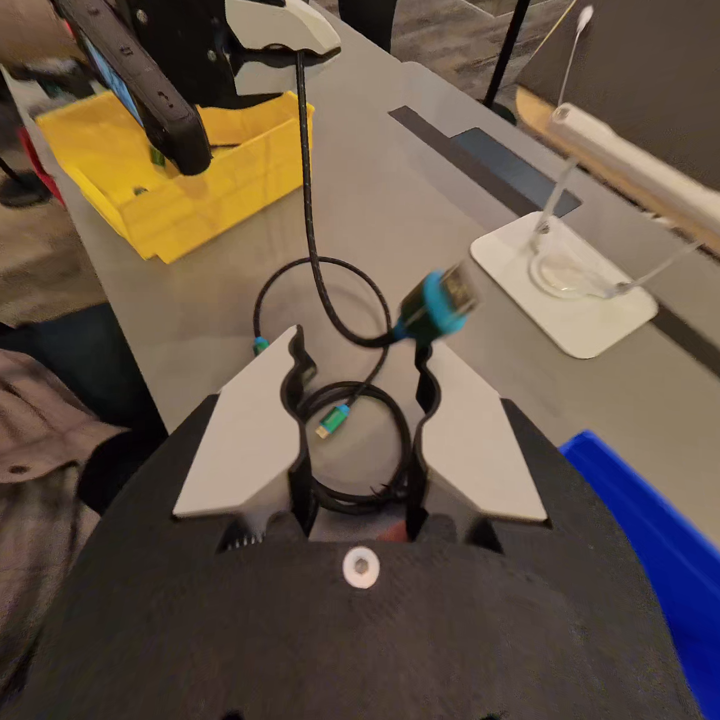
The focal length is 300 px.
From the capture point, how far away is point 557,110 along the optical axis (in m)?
0.288

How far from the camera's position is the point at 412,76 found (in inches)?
25.93

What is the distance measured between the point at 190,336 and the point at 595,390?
0.496 m

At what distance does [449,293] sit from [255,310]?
1.061ft

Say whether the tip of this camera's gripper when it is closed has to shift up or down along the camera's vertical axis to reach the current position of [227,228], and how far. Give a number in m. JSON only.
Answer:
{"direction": "up", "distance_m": 0.179}

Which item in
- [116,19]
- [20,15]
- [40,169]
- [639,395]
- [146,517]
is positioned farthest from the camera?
[40,169]

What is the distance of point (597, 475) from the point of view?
248 millimetres

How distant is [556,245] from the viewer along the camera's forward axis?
449mm

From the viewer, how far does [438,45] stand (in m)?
2.180

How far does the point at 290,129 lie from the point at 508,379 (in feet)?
1.415

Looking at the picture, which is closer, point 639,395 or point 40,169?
point 639,395

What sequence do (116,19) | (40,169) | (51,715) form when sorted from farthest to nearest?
(40,169) > (116,19) > (51,715)

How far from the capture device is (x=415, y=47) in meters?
2.164

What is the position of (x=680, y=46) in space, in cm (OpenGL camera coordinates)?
(26.7, 26.1, -25.2)

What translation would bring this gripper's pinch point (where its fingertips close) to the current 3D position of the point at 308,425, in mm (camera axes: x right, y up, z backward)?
(-58, -87, -181)

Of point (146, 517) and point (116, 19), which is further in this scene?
point (116, 19)

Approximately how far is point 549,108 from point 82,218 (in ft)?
2.049

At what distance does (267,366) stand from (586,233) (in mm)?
571

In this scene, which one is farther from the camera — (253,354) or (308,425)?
(253,354)

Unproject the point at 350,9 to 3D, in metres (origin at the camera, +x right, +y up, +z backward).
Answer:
(-0.032, 1.184, -1.020)

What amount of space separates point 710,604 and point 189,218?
24.65 inches

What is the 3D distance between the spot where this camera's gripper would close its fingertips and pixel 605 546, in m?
0.117

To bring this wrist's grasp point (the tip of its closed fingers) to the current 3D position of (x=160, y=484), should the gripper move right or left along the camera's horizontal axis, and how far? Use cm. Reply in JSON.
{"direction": "left", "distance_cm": 4.4}

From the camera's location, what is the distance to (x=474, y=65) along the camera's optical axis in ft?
6.818

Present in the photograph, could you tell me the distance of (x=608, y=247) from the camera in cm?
46.1

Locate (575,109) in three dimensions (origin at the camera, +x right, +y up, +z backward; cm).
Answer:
(20.0, 23.2, -28.0)

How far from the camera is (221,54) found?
0.222m
